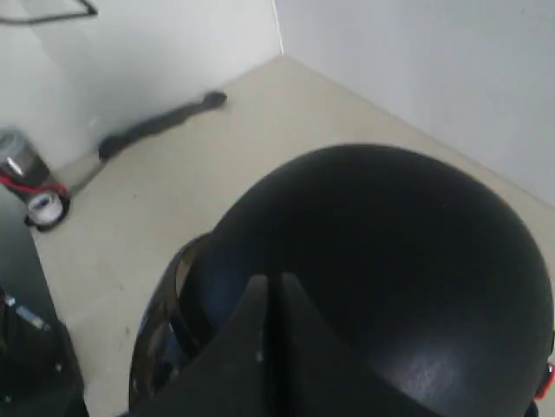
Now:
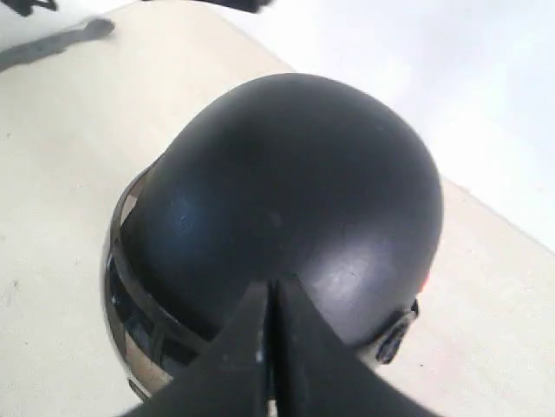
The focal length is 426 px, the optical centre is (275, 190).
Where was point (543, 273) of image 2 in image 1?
out of view
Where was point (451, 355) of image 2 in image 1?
out of view
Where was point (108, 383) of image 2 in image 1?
out of view
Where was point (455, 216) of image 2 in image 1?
out of view
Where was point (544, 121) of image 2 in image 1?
out of view
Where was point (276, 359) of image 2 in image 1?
on the gripper
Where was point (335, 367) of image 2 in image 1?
on the gripper
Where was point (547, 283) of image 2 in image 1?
out of view
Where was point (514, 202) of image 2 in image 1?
out of view
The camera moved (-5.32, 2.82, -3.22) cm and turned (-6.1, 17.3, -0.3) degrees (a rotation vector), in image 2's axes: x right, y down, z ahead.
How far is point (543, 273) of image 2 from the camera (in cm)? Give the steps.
Match in image 1: out of view, so can't triangulate
Depth by eye ≈ 66.2 cm
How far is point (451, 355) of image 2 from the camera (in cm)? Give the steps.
Match in image 1: out of view, so can't triangulate
Depth by eye ≈ 57.7 cm
